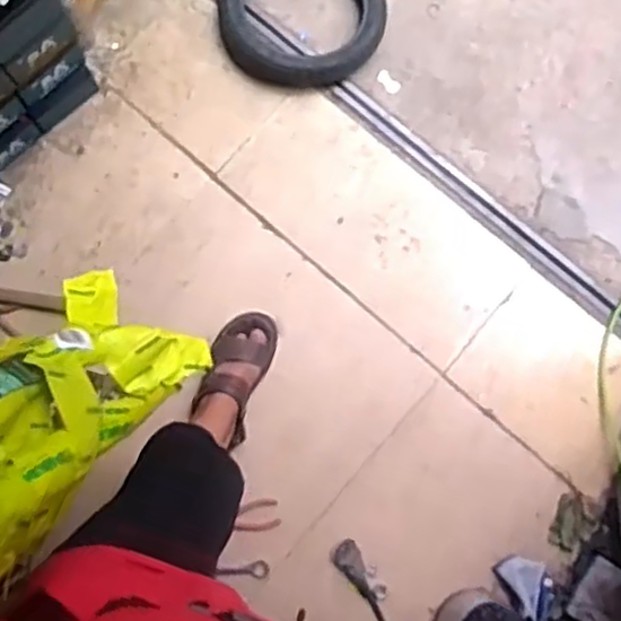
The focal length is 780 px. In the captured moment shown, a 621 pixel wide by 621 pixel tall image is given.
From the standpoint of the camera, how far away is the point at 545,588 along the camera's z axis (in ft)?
4.982

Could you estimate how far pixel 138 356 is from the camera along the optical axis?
2.723ft

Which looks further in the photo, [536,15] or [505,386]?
[536,15]

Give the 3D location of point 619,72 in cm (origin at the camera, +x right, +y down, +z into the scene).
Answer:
(66.4, -51.5, 172.4)

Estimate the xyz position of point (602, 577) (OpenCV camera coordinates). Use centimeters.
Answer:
(52.3, 48.0, 150.4)

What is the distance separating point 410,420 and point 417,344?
5.76 inches

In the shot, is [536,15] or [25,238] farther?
[536,15]

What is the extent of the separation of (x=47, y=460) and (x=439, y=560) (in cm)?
105.5

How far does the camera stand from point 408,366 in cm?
155.7

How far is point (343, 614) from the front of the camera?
148.6 cm

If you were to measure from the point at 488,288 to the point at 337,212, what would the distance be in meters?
0.333

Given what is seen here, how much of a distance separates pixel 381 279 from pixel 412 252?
8.5 centimetres

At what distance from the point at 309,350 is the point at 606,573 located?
0.664m

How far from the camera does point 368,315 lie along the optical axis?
1.562 meters

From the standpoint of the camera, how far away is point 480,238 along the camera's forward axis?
159.3 cm

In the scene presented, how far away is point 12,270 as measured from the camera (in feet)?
4.953

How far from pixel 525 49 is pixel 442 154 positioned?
32.0cm

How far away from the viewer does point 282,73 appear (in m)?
1.588

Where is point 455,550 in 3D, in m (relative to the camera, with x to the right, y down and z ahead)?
(0.267, 0.445, 1.522)

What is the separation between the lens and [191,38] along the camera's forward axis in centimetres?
158.4

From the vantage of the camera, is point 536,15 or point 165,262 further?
point 536,15
